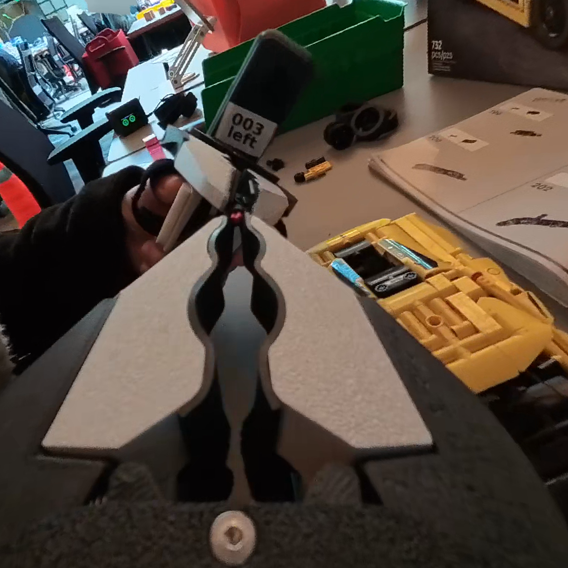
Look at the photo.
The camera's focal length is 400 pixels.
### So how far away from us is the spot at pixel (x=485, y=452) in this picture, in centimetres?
The spot at pixel (x=485, y=452) sits about 6.9 centimetres away.

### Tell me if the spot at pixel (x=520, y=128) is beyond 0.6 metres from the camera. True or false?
false

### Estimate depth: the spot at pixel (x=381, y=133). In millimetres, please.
That's 480 millimetres.

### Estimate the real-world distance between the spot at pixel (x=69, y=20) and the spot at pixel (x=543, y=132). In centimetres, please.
Just about 519.5 centimetres.

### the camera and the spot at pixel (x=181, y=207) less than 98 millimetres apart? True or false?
false

